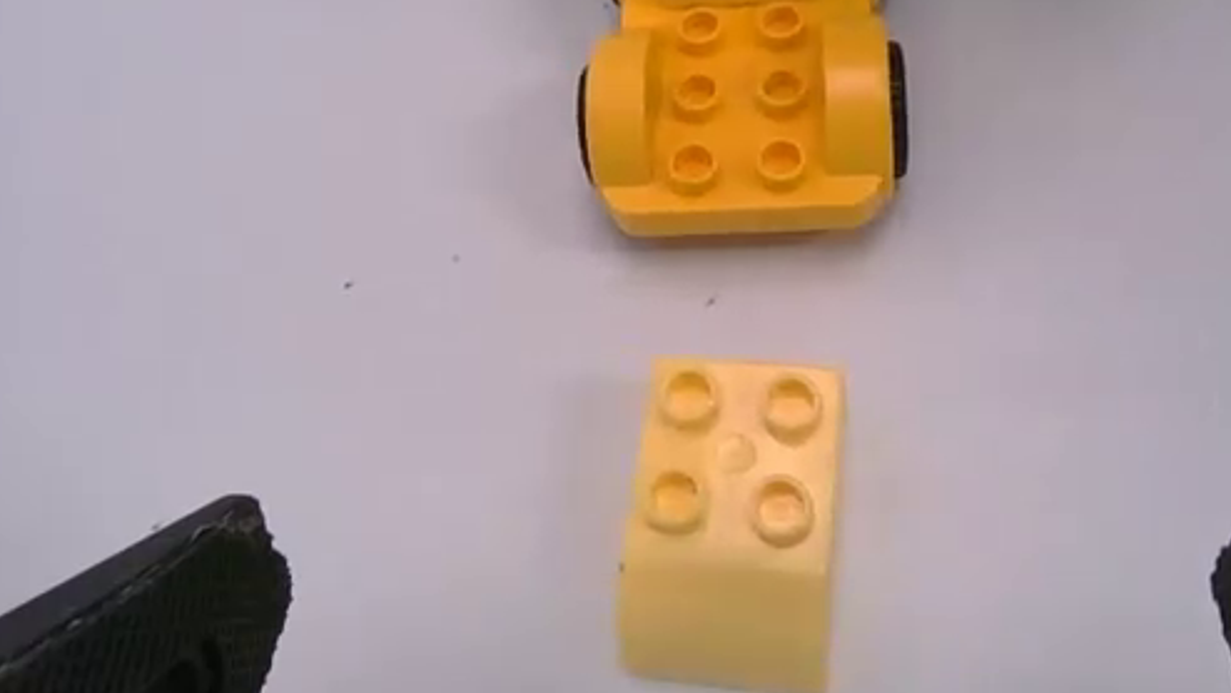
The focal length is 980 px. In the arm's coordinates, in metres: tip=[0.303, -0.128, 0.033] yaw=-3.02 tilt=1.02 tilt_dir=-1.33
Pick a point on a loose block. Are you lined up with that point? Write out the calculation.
Loose block: at (731, 582)
Going straight down, the gripper lands at: (820, 640)
Offset right in the picture ≈ -0.012 m
Offset up in the picture ≈ 0.008 m
Picture right, in the arm's axes = (cos(yaw), sin(yaw)) = (cos(-3.02), sin(-3.02)) = (-0.993, -0.121)
Picture up, in the arm's axes = (-sin(yaw), cos(yaw)) = (0.121, -0.993)
Move = offset right × picture right + offset up × picture up = -0.012 × (-0.993, -0.121) + 0.008 × (0.121, -0.993) = (0.013, -0.006) m
Target = tip + move = (0.303, -0.128) + (0.013, -0.006) = (0.316, -0.134) m
Distance to move = √(0.013² + (-0.006)²) = 0.014 m
Lined up (within 0.02 m)? 0.014 < 0.02, so yes
